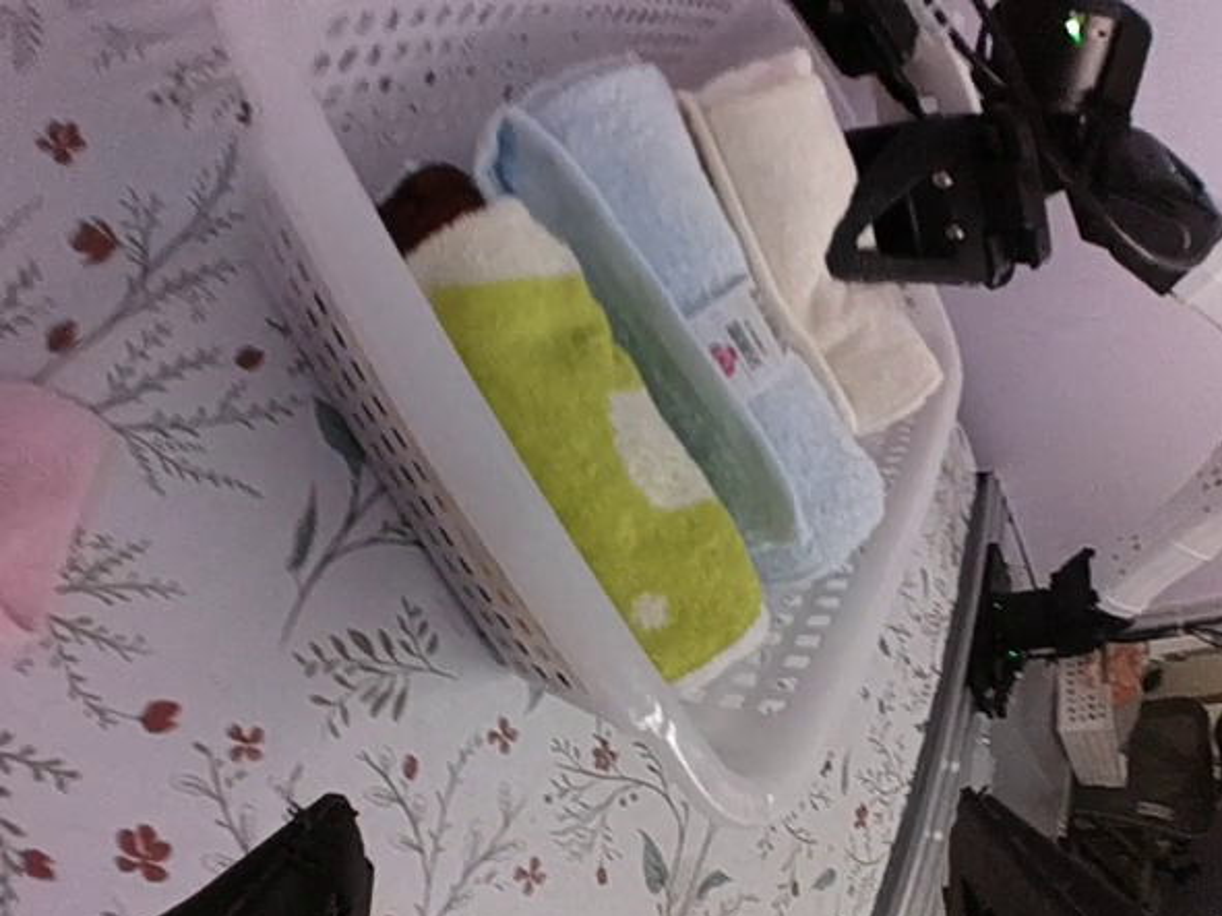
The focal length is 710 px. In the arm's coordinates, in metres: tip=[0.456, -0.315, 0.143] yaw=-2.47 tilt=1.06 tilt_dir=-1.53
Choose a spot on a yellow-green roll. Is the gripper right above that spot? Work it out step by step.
Yellow-green roll: at (561, 435)
Where the gripper would land: (325, 767)
Gap right in the picture ≈ 0.011 m
Gap up in the picture ≈ 0.080 m
Picture right, in the arm's axes = (cos(yaw), sin(yaw)) = (cos(-2.47), sin(-2.47)) = (-0.783, -0.622)
Picture up, in the arm's axes = (-sin(yaw), cos(yaw)) = (0.622, -0.783)
Move = gap right × picture right + gap up × picture up = 0.011 × (-0.783, -0.622) + 0.080 × (0.622, -0.783) = (0.041, -0.069) m
Goal = tip + move = (0.456, -0.315) + (0.041, -0.069) = (0.497, -0.384) m
Distance to move = √(0.041² + (-0.069)²) = 0.080 m
Lined up (within 0.02 m)? 0.080 ≥ 0.02, so no
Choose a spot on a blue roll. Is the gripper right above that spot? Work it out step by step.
Blue roll: at (683, 271)
Where the gripper would land: (325, 767)
Gap right in the picture ≈ 0.047 m
Gap up in the picture ≈ 0.139 m
Picture right, in the arm's axes = (cos(yaw), sin(yaw)) = (cos(-2.47), sin(-2.47)) = (-0.783, -0.622)
Picture up, in the arm's axes = (-sin(yaw), cos(yaw)) = (0.622, -0.783)
Move = gap right × picture right + gap up × picture up = 0.047 × (-0.783, -0.622) + 0.139 × (0.622, -0.783) = (0.050, -0.138) m
Goal = tip + move = (0.456, -0.315) + (0.050, -0.138) = (0.506, -0.453) m
Distance to move = √(0.050² + (-0.138)²) = 0.147 m
Lined up (within 0.02 m)? 0.147 ≥ 0.02, so no
